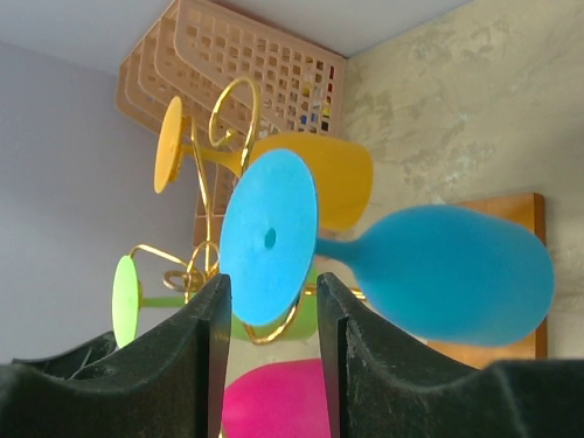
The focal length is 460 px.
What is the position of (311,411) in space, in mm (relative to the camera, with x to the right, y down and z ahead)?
(14, 144, 339)

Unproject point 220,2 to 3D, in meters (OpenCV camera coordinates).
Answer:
(-0.096, -0.288, 0.612)

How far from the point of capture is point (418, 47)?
1.980ft

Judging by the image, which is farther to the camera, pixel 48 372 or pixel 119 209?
pixel 119 209

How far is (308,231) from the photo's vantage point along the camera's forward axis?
17.2 centimetres

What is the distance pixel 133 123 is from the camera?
912 millimetres

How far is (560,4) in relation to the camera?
456 mm

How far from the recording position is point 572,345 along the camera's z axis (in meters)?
0.403

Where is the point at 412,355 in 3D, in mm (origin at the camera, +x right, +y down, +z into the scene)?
(21, 24, 81)

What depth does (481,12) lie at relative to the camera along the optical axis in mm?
530

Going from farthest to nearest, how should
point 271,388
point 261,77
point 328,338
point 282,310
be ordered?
point 261,77
point 271,388
point 282,310
point 328,338

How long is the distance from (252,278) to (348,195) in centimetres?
19.8

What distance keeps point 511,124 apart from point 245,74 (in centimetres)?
34.0

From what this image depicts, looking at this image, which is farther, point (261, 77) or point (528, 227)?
point (261, 77)

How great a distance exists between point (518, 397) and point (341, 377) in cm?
5.9

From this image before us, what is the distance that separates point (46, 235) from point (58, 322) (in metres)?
0.164

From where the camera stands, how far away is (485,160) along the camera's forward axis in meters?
0.500

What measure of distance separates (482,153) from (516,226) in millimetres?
261

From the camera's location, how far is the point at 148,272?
0.924 metres

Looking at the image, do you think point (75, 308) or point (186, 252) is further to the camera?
point (186, 252)

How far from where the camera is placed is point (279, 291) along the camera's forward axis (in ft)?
0.598

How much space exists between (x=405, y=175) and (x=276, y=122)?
0.647ft

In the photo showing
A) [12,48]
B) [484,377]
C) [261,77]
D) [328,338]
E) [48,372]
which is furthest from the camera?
[12,48]
